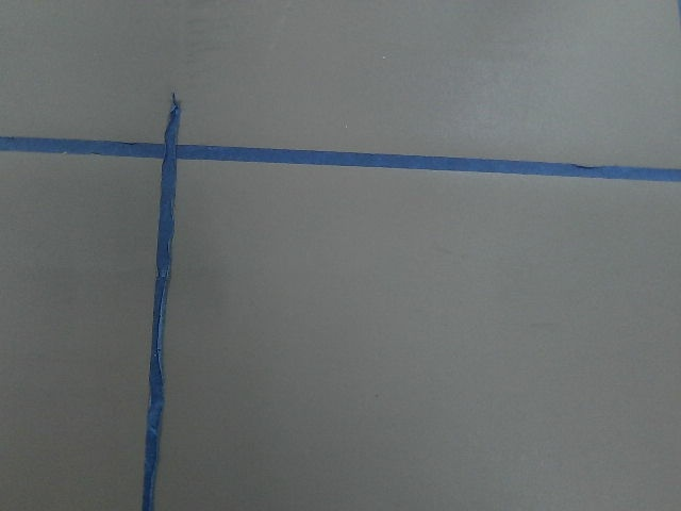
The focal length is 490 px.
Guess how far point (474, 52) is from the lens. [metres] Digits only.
0.375
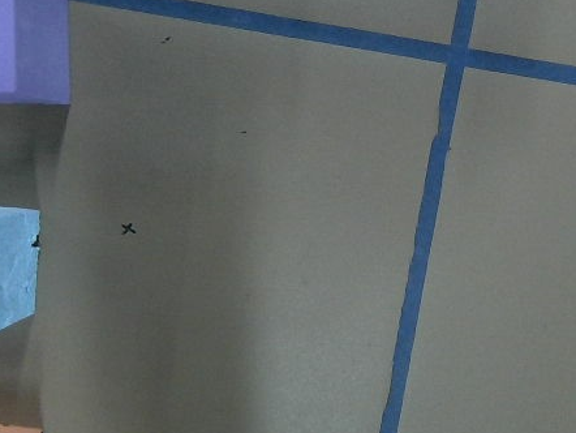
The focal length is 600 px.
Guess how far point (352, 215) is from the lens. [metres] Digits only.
0.338
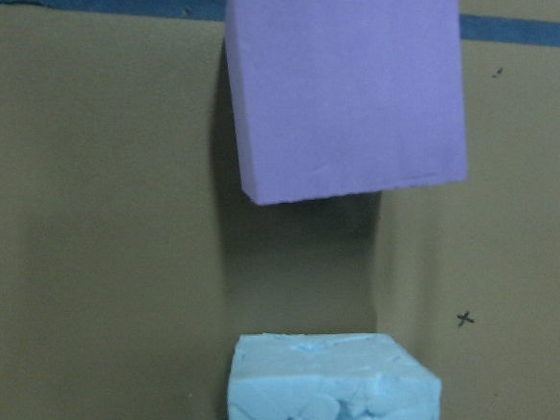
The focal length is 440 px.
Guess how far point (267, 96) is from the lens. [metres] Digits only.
0.112
